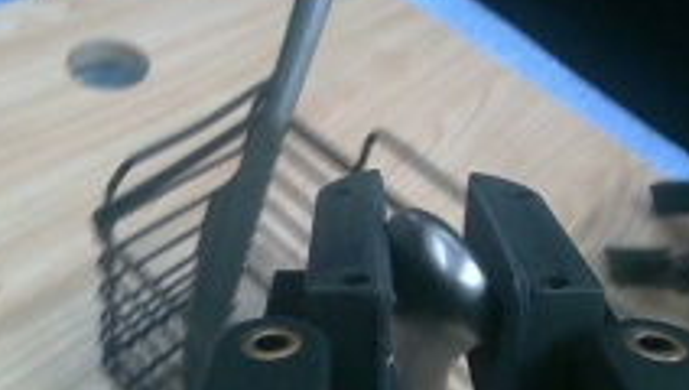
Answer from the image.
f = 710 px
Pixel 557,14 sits 1344 mm from the camera.
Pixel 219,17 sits 505 mm from the camera.
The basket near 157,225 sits 360 mm from the camera.
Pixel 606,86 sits 1326 mm from the camera.
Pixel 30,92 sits 414 mm from the camera.
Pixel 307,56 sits 246 mm from the camera.
